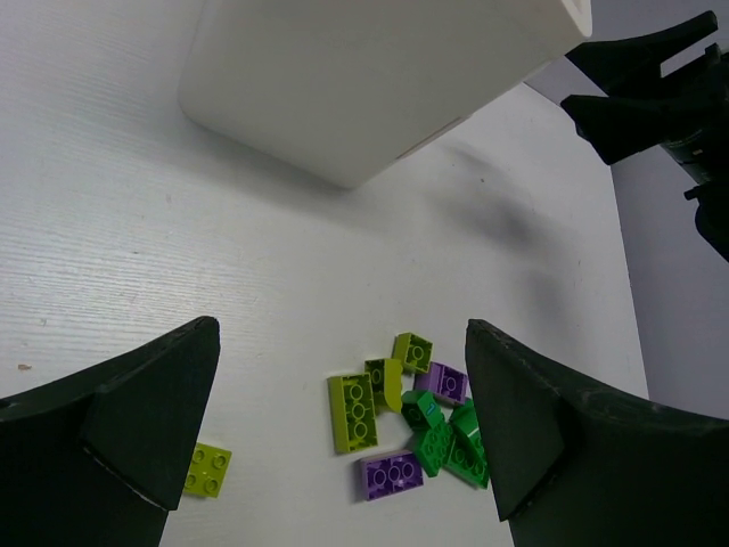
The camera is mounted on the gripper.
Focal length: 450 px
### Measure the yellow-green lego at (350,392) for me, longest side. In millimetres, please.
65 mm.

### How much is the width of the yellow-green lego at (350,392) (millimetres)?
38 mm.

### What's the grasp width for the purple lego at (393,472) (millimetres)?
37 mm.

